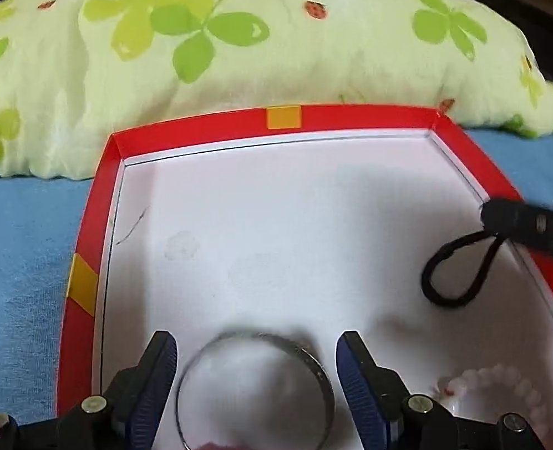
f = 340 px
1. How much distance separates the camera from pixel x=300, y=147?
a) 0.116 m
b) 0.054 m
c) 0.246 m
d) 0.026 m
c
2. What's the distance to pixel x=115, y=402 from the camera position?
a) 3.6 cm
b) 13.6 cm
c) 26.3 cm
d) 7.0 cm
d
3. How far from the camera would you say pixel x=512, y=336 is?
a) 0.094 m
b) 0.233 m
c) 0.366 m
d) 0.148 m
d
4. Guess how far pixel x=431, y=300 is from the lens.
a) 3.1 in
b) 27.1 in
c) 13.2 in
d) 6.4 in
d
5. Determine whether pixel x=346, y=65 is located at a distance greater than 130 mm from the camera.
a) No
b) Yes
b
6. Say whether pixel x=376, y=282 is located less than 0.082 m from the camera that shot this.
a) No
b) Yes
a
